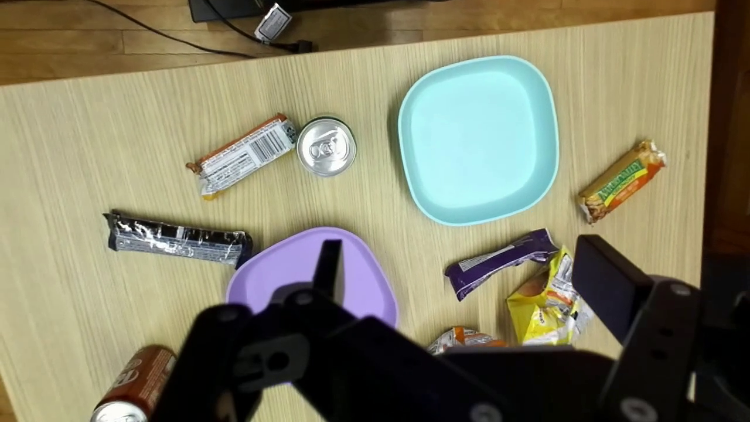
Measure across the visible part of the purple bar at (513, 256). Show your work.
True span ≈ 14.0 cm
Edges: (451, 284), (550, 240)
Span in the image = sqrt((550 - 451)^2 + (284 - 240)^2) = 108 px
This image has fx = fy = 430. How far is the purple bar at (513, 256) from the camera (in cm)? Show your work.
Distance = focal length * true span / span in the image = 430 * 14.0 / 108 = 55.7 cm
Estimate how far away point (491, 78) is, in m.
0.50
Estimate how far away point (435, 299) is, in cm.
55.8
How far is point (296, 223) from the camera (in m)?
0.51
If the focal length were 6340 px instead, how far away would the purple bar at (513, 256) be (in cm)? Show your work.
Distance = focal length * true span / span in the image = 6340 * 14.0 / 108 = 821.9 cm
